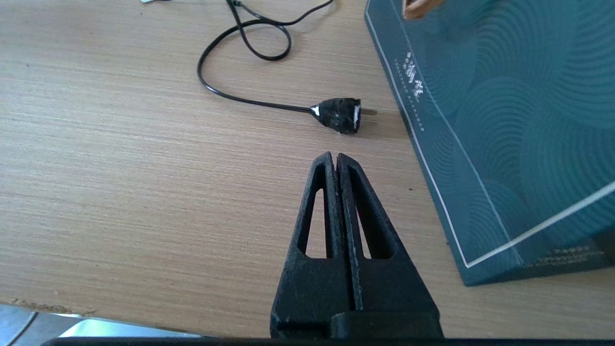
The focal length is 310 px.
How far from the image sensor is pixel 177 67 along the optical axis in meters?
0.350

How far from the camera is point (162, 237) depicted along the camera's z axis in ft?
0.836

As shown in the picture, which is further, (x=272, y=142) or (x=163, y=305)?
(x=272, y=142)

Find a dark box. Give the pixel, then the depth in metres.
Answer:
[504,119], 0.193 metres

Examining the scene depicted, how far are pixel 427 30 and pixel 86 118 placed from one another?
0.339 meters

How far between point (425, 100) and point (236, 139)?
186 mm

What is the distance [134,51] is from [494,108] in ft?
1.227

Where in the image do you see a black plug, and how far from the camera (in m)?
(340, 114), 0.308 m

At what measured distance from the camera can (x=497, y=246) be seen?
0.686ft

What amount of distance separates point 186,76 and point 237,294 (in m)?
0.242

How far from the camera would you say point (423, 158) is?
0.987 feet

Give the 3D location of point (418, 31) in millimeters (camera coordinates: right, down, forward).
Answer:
(103, -135, 291)

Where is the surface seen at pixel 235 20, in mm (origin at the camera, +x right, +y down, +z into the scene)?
(-96, -198, 398)

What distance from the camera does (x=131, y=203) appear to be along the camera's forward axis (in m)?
0.268

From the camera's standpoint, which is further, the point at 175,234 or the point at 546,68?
the point at 175,234

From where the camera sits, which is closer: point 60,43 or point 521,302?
point 521,302

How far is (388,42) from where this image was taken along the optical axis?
14.01 inches

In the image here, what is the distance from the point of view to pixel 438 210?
0.919ft

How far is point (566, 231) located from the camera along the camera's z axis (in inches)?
6.20
